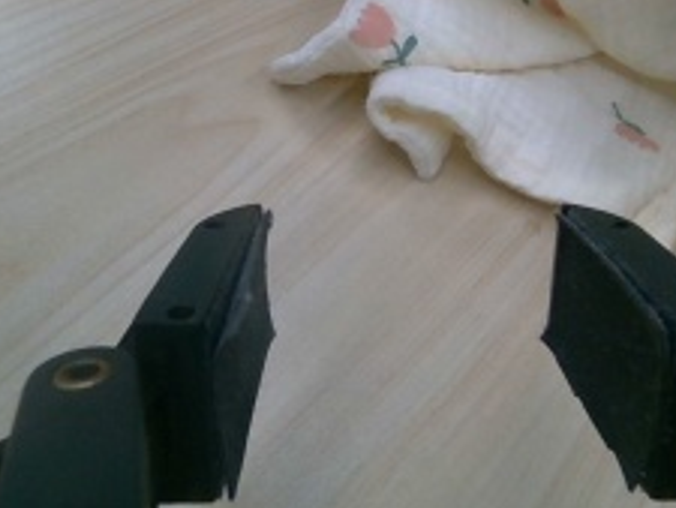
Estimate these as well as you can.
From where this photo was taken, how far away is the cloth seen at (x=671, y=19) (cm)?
Approximately 23.1 centimeters.
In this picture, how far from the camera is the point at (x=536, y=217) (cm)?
Approximately 20.9 centimeters.
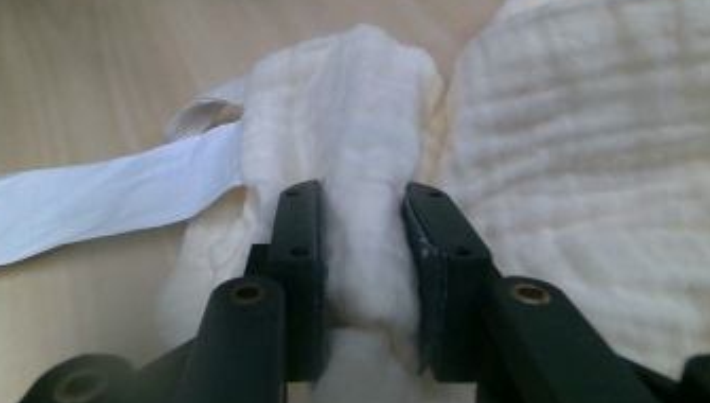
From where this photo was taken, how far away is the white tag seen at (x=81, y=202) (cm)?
Approximately 12.0 centimeters.
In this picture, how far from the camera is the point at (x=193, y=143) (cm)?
Approximately 12.6 centimeters.
